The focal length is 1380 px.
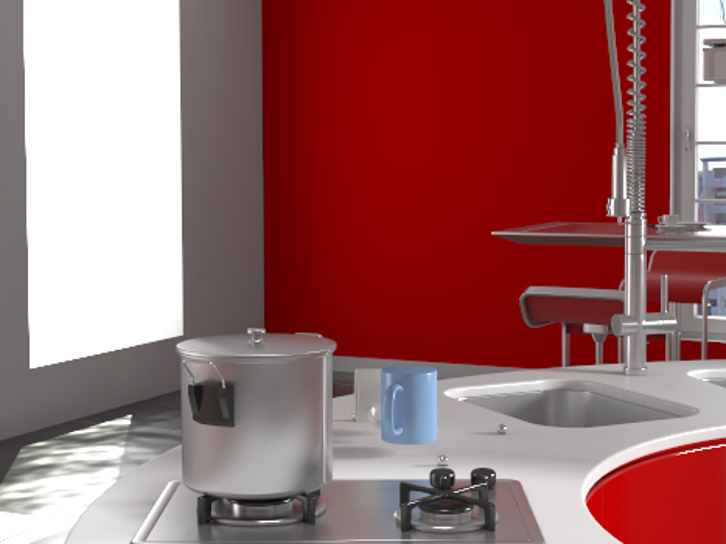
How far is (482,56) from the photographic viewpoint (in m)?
7.73

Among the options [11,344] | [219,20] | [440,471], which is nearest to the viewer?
[440,471]

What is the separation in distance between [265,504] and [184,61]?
6.21 meters

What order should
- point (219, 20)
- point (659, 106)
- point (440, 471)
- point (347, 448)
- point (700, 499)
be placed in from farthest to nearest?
point (219, 20)
point (659, 106)
point (700, 499)
point (347, 448)
point (440, 471)

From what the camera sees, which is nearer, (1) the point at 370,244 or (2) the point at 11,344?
(2) the point at 11,344

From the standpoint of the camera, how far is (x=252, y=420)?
1.56 m

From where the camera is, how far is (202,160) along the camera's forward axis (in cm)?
780

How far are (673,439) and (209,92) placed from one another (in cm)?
603

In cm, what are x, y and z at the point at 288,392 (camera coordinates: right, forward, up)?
(-8, 156, -14)

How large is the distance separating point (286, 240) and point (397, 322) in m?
0.87

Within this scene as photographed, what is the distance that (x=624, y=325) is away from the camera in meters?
2.62

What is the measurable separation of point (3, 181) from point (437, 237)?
265 cm

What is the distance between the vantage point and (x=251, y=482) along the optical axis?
1.56 meters

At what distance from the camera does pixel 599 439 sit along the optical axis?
2.07m

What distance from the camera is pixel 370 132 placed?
808 cm

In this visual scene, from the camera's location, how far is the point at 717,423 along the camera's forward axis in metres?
2.18

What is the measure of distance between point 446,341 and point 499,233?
2.72m

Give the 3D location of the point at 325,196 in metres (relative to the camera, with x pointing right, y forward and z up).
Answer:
(-0.22, 8.23, 0.45)

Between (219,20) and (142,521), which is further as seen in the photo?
(219,20)

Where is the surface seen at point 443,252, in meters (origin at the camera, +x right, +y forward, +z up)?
(0.47, 7.93, 0.11)

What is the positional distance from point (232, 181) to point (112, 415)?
1779 mm

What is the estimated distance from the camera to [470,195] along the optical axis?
7835mm

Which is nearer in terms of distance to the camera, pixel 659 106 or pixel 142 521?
pixel 142 521
